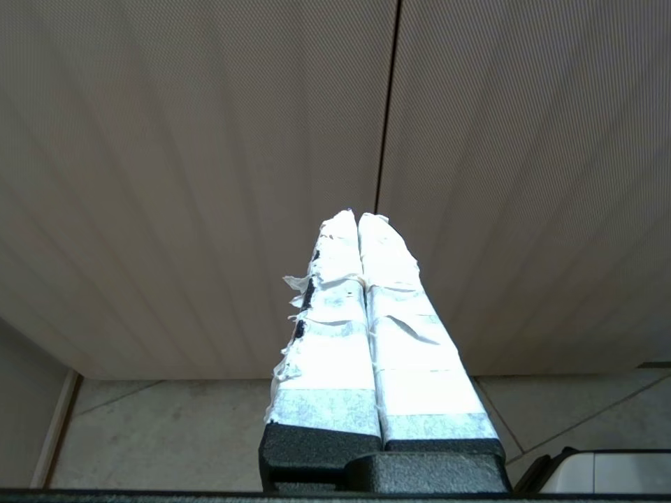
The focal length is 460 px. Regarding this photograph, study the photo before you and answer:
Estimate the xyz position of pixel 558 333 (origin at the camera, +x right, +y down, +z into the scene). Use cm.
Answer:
(28.3, 10.4, 58.4)

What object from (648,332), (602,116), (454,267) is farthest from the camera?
(648,332)

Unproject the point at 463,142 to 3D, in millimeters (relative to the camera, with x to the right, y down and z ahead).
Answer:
(86, -74, 310)

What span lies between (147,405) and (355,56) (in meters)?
0.684

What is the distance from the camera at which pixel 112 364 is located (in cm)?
64.9

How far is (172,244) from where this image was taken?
0.401 metres

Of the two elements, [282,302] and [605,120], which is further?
[282,302]

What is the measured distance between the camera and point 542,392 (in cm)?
75.1

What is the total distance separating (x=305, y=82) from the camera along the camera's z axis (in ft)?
0.878

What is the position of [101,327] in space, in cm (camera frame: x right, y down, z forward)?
(-28.7, 9.3, 54.4)

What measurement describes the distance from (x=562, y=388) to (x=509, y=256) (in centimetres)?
44.6

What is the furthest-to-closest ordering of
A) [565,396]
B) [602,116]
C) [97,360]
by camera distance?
[565,396], [97,360], [602,116]

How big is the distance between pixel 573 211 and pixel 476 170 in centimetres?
10.6

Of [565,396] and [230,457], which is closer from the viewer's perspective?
[230,457]

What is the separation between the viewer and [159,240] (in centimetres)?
39.5

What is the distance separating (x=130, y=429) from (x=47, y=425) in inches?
4.78

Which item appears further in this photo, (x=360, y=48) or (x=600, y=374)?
(x=600, y=374)

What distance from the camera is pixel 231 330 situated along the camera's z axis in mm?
554

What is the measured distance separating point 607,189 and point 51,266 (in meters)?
0.494

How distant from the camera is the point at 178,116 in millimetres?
285

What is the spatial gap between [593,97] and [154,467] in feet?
2.386

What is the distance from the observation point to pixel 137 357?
24.72 inches

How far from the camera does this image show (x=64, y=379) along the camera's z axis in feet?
2.384
